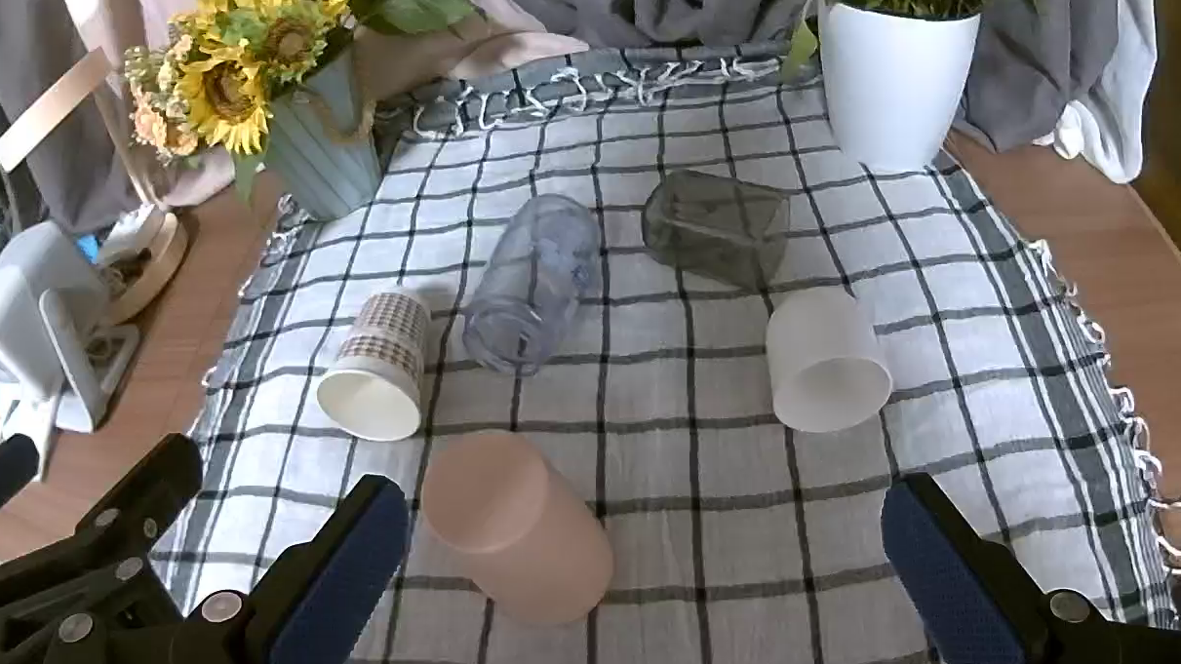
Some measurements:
The checked cloth and the white plant pot: which is further from the camera?

the white plant pot

What gripper opening do I need for the frosted white cup located at 821,345? Round it.

6 centimeters

Out of the pink cup located at 513,522 and the frosted white cup located at 821,345, which is closer in?

the pink cup

